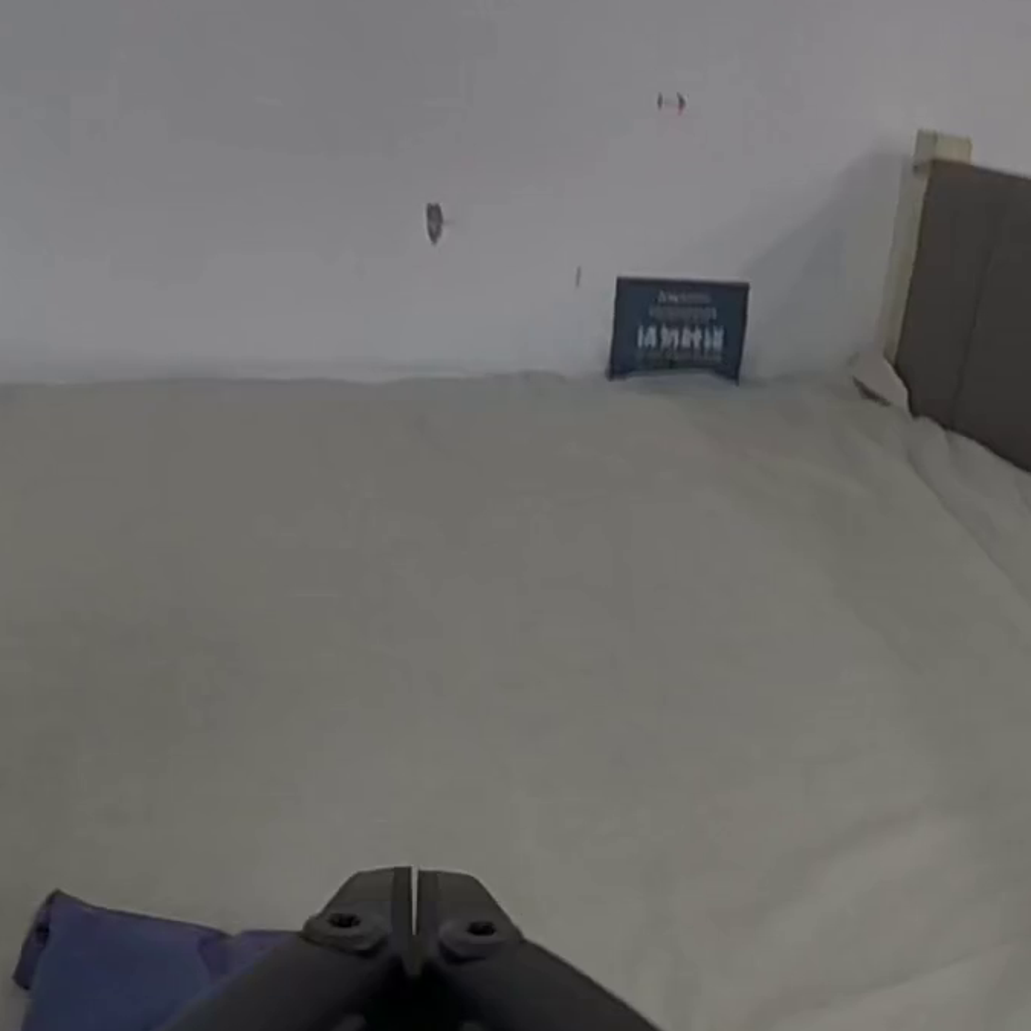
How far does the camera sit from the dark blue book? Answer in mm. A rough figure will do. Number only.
1032

